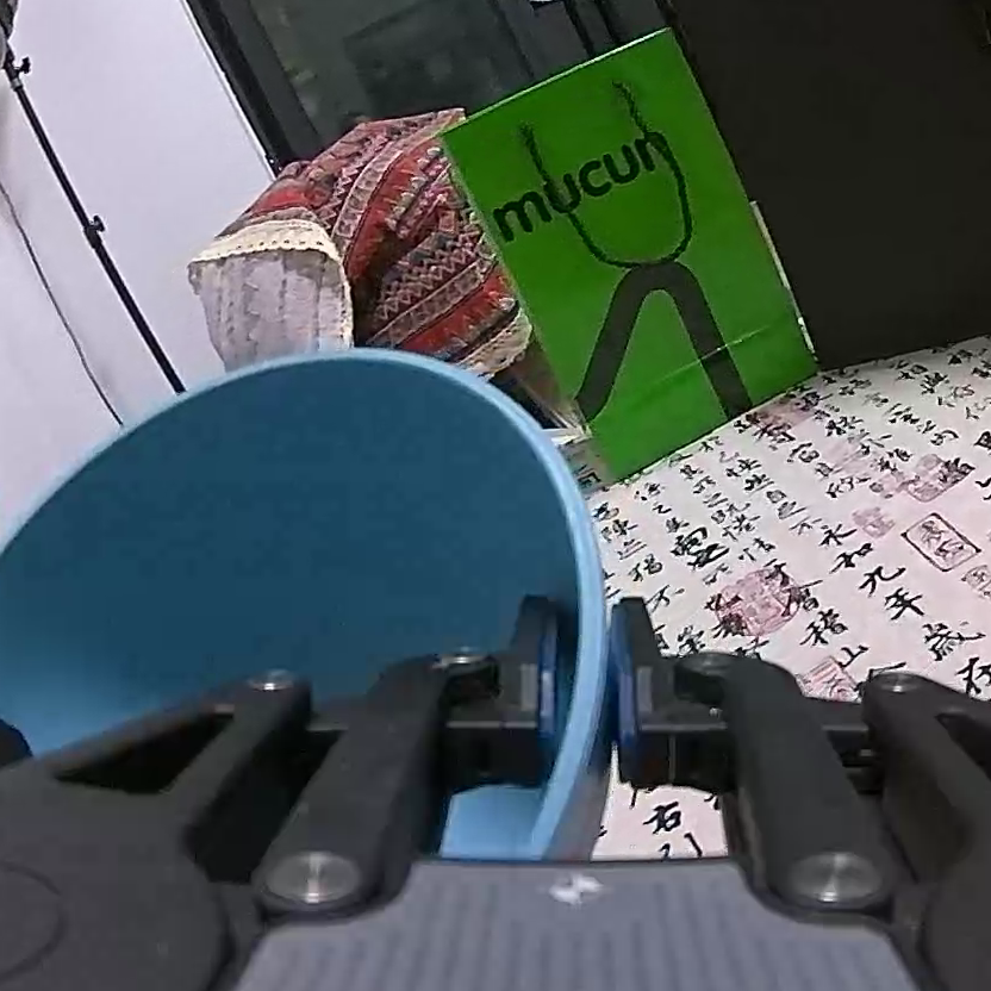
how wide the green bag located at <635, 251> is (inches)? Best guess: 7.0 in.
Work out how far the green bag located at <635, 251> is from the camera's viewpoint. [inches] It's about 23.8 in away.
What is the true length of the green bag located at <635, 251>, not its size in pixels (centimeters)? It's about 27.8 cm long.
